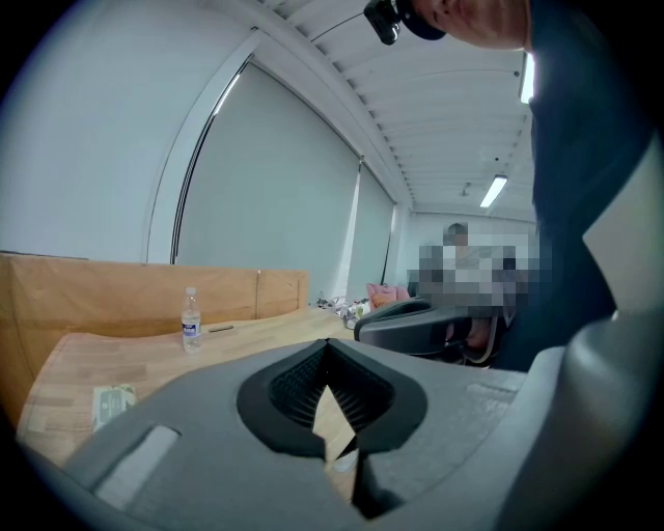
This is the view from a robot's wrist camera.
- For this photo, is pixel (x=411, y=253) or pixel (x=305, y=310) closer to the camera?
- pixel (x=305, y=310)
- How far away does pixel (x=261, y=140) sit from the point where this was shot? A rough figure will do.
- 921 millimetres
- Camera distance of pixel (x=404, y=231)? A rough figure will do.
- 3699 millimetres
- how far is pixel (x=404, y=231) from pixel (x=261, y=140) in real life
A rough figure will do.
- 3642 millimetres
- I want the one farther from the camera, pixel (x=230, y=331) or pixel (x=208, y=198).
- pixel (x=208, y=198)
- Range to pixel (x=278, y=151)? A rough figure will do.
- 1053 millimetres
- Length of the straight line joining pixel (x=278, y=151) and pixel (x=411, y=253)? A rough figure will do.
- 3877 millimetres
